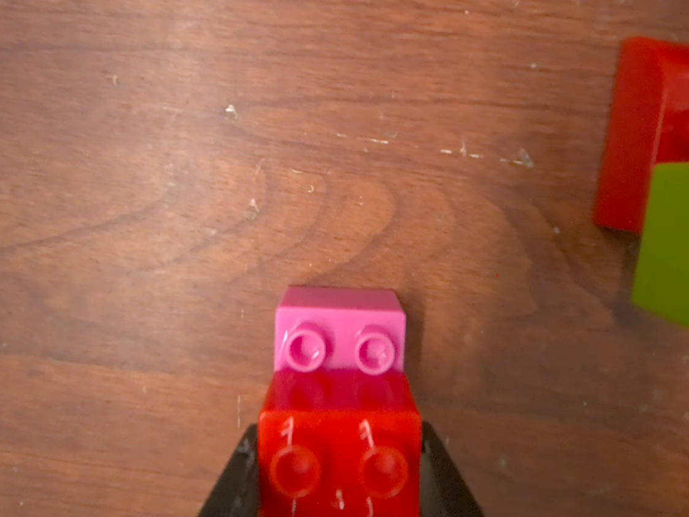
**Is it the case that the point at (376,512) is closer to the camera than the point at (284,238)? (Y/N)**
Y.

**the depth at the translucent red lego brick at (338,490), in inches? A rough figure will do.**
3 inches.

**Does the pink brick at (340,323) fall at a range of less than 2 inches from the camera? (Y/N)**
N.

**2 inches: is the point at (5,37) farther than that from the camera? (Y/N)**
Y.

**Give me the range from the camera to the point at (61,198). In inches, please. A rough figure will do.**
4 inches.

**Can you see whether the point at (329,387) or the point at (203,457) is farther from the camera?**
The point at (203,457).

